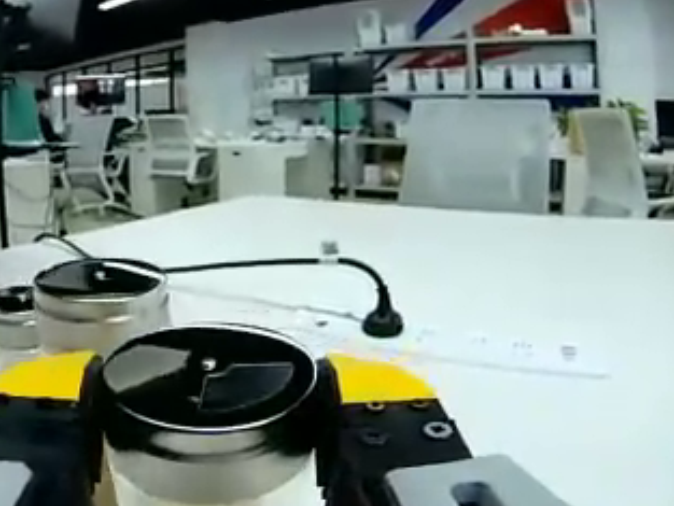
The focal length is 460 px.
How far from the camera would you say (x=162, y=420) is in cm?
9.0

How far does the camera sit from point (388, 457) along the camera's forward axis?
0.076 meters

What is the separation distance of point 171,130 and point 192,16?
2.169 m

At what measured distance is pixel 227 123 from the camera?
200.75 inches

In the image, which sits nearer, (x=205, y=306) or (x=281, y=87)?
(x=205, y=306)

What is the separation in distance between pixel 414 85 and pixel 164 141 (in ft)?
9.362

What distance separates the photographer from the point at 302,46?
493.4cm

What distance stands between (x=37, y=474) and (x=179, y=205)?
398.5 centimetres

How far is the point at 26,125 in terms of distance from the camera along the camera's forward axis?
4.785ft

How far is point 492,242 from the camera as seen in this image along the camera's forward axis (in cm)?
70.6

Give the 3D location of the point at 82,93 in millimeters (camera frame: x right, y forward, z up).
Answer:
(-2874, 4358, 1777)

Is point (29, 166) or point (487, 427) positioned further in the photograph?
point (29, 166)

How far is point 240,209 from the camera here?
952 millimetres

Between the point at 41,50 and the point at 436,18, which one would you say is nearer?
the point at 41,50

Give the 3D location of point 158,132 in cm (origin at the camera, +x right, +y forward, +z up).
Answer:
(-152.5, 358.0, 102.4)

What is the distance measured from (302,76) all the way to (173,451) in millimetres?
5224

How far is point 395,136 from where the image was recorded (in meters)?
5.108

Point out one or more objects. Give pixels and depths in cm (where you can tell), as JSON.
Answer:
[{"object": "seasoning bottle", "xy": [207, 500], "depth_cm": 10.0}, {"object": "white tabletop", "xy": [649, 433]}, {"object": "power strip", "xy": [498, 349], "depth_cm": 36.9}, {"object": "black cable", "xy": [263, 265]}]
